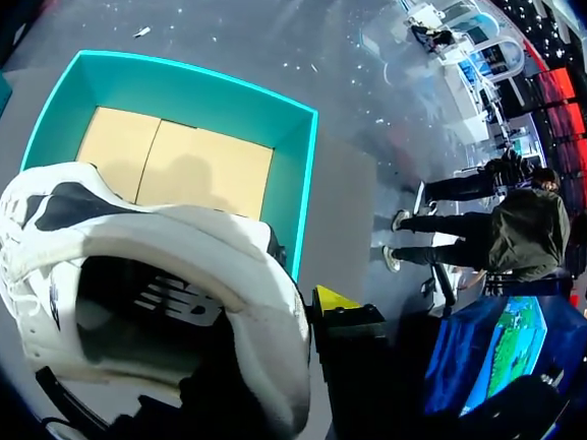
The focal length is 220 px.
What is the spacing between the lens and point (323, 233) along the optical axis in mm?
433

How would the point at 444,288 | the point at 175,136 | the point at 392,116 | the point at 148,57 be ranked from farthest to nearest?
the point at 444,288, the point at 392,116, the point at 175,136, the point at 148,57

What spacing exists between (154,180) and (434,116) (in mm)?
3699

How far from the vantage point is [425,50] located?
3.176m

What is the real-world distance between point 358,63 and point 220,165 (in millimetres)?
2262

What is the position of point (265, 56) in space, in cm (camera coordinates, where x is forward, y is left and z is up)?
(124.5, 22.1, 119.6)

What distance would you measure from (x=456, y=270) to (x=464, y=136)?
9.995 feet

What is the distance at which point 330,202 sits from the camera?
447mm

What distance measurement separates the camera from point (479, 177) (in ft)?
4.778

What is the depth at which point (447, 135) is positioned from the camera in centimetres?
274.3

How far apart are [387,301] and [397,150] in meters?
1.436

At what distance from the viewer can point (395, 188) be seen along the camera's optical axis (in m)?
1.809

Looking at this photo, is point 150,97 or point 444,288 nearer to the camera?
point 150,97

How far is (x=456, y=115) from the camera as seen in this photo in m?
3.243

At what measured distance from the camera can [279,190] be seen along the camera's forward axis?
0.314 m

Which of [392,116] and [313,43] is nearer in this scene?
[313,43]

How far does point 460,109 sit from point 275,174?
17.277ft

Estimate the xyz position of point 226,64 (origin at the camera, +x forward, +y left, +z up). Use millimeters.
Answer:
(1109, 456, 1022)

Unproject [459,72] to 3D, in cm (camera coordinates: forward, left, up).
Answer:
(294.7, -380.2, 334.2)

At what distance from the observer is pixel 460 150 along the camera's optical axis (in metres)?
3.014

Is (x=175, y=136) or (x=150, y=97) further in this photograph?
(x=175, y=136)

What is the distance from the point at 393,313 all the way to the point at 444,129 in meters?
2.995

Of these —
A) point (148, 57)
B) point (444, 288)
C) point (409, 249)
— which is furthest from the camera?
point (444, 288)
